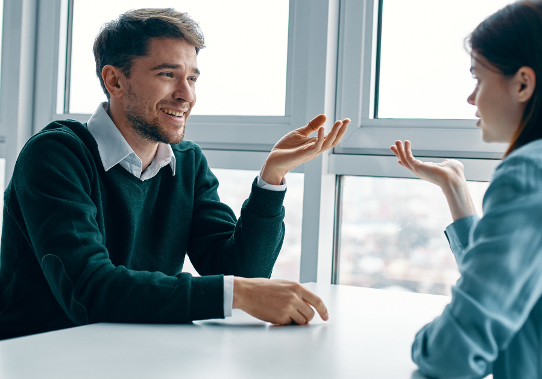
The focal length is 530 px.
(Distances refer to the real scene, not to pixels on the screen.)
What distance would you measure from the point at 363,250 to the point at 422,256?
0.20 m

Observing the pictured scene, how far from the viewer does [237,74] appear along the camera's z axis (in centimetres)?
198

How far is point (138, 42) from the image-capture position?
4.69ft

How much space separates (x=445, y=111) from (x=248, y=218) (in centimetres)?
76

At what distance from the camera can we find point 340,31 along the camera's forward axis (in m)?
1.78

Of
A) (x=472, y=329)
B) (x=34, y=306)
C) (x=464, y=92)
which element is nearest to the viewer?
(x=472, y=329)

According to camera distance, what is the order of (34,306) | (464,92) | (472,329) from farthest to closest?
(464,92) > (34,306) > (472,329)

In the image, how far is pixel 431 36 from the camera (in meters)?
1.70

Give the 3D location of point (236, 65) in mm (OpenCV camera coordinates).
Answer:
(-131, -463, 1982)

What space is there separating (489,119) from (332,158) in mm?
974

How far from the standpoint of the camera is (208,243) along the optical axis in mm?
1472

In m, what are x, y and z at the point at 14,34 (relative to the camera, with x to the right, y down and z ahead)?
(-1.09, -0.66, 2.25)

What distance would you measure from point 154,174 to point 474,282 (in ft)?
3.21

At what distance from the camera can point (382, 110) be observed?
1.77 m

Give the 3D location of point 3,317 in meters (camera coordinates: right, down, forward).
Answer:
(-0.60, 0.29, 1.19)

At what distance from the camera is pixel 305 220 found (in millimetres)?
1774

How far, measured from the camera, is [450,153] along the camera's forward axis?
160 cm

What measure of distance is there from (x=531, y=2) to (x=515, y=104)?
0.47ft

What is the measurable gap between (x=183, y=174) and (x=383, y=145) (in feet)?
2.11

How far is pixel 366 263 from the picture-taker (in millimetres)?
1802

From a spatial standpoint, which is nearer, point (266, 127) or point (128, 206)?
point (128, 206)

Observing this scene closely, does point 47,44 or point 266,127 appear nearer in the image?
point 266,127

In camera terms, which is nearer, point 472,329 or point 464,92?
point 472,329
